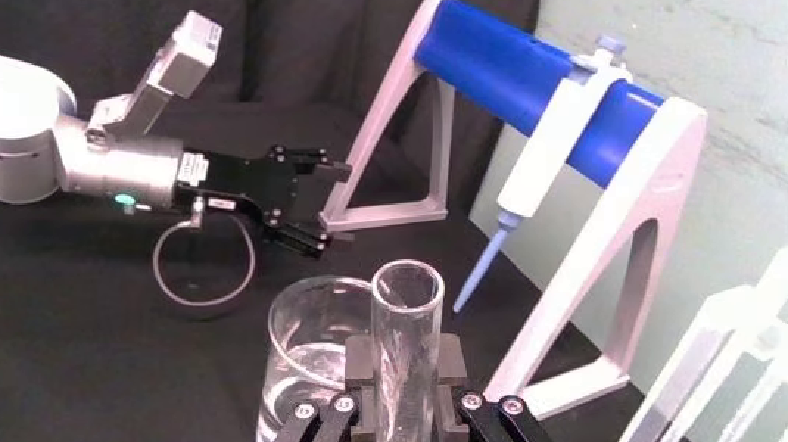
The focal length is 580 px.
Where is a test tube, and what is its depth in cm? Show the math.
Location: (407, 285)
Edges: (373, 365), (436, 365)
Size in the image = 436 − 373 = 63 px
Real size ≈ 1.5 cm
Distance = focal length × real size / size in the image = 580 × 1.5 / 63 = 13.8 cm
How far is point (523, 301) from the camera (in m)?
0.610
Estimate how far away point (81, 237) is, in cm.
55.6
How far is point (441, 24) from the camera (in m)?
0.561
